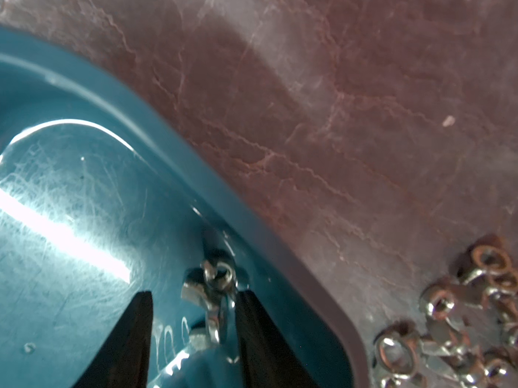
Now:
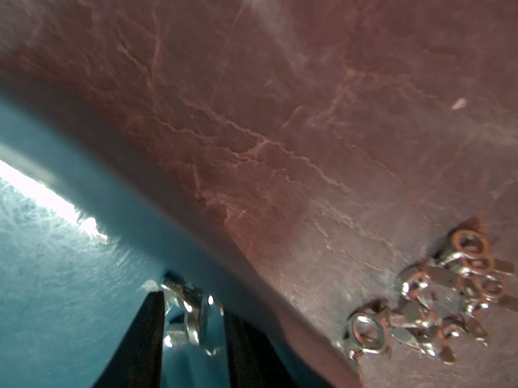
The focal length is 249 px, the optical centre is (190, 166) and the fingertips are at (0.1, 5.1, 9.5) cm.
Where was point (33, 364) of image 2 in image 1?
[66, 361]
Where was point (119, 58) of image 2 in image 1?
[153, 89]
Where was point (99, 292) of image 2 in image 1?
[128, 290]
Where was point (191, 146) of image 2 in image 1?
[209, 157]
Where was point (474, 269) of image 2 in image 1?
[503, 288]
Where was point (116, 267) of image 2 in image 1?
[145, 266]
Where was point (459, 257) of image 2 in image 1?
[482, 273]
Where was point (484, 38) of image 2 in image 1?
[459, 64]
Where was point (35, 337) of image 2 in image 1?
[71, 333]
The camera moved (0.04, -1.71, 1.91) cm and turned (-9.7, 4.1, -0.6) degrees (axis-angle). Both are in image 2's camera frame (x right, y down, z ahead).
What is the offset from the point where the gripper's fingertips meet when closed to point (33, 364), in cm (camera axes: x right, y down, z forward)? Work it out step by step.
Match in image 1: (66, 361)
Lens distortion: small
Corrected for the turn = (66, 361) rotated by (9.7, -4.1, 0.6) degrees = (56, 305)
Shift in y = 305 − 364 = -59 px
Pixels from centre = 305 − 166 = 139 px
Depth = (focal length × move down − pixels from centre × move ahead) ÷ shift = (249 × (-1.71) − 139 × 1.91) ÷ (-59) = (-425.79 − 265.49) ÷ (-59) = -691.28 ÷ (-59) = 11.7 cm
Right of the camera ≈ -7.4 cm
Down from the camera ≈ 8.7 cm
From the fingertips = (right, down, depth) − fingertips = (-7.4, 8.7, 11.7) − (0.1, 5.1, 9.5) = (-7.5, 3.6, 2.2) cm
Is that point where the fingertips would close? no
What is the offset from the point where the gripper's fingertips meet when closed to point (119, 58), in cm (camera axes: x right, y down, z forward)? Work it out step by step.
Match in image 1: (153, 89)
Lens distortion: small
Corrected for the turn = (153, 89) rotated by (9.7, -4.1, 0.6) degrees = (132, 38)
Shift in y = 38 − 58 = -20 px
Pixels from centre = 38 − 166 = -128 px
Depth = (focal length × move down − pixels from centre × move ahead) ÷ shift = (249 × (-1.71) − (-128) × 1.91) ÷ (-20) = (-425.79 − (-244.48)) ÷ (-20) = -181.31 ÷ (-20) = 9.1 cm
Right of the camera ≈ -2.6 cm
Down from the camera ≈ -3.7 cm
From the fingertips = (right, down, depth) − fingertips = (-2.6, -3.7, 9.1) − (0.1, 5.1, 9.5) = (-2.7, -8.8, -0.4) cm
Is that point where the fingertips would close? no
